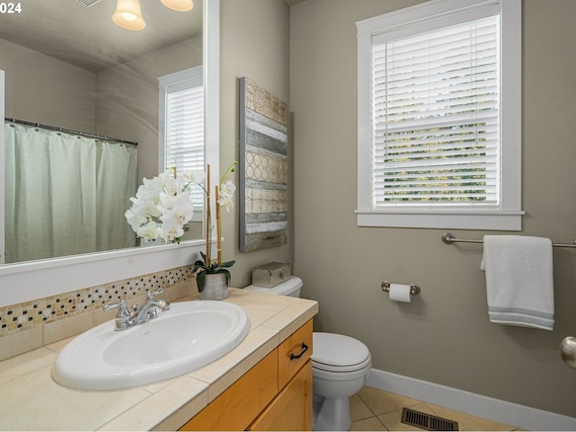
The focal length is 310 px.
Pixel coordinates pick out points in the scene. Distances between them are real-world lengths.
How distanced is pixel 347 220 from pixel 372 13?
134 cm

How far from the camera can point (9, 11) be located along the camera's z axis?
2.93 ft

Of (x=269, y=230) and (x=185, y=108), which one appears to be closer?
(x=185, y=108)

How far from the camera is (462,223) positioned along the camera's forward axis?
1720mm

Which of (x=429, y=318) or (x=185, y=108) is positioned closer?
(x=185, y=108)

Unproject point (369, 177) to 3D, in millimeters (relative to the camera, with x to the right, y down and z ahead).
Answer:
(536, -251, 1972)

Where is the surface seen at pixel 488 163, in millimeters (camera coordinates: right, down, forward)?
(1123, -295, 1670)

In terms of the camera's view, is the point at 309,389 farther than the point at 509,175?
No

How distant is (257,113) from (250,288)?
3.36ft

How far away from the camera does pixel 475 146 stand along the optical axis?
66.7 inches

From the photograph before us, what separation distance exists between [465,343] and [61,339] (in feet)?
6.32

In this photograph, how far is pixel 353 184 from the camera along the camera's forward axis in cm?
203

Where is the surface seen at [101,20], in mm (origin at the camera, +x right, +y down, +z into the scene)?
(-654, -688, 1105)

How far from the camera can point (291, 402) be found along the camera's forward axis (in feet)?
3.64

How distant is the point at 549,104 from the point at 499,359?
1.39 metres

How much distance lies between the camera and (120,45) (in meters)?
1.17

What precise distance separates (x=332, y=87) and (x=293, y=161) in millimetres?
575

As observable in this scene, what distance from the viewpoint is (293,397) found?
112 centimetres

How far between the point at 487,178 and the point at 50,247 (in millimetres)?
1999

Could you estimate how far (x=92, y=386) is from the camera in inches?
26.7

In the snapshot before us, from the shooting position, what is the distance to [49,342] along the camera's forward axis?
93 centimetres

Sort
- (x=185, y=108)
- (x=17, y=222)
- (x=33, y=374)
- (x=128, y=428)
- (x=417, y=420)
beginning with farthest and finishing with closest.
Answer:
(x=417, y=420) > (x=185, y=108) > (x=17, y=222) > (x=33, y=374) > (x=128, y=428)

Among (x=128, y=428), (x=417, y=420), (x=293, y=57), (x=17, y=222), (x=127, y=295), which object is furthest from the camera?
(x=293, y=57)
